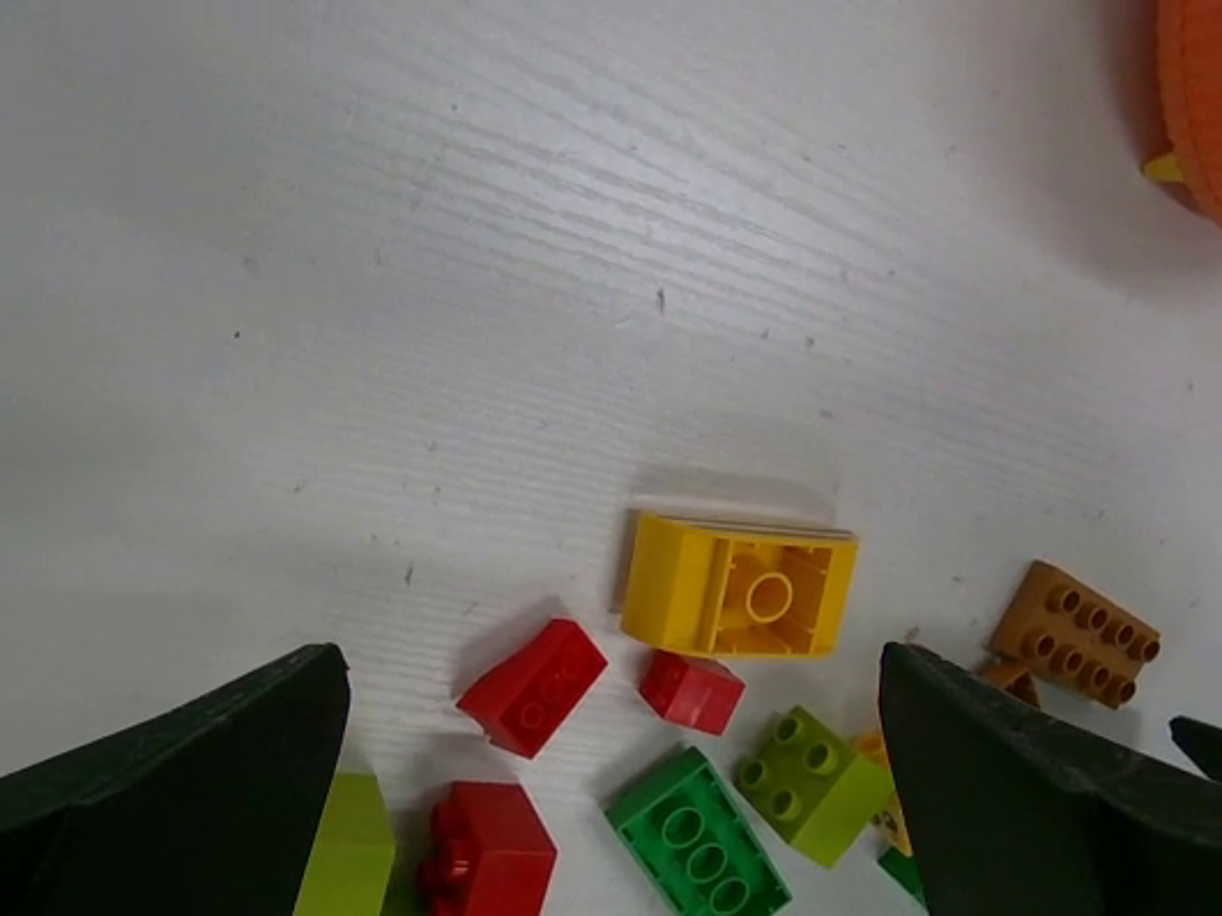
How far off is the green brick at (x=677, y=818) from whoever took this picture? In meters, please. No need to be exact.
0.25 meters
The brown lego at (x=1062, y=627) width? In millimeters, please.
32 millimeters
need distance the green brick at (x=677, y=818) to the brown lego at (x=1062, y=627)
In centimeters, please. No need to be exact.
14 centimeters
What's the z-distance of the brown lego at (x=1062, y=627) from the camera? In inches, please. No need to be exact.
11 inches
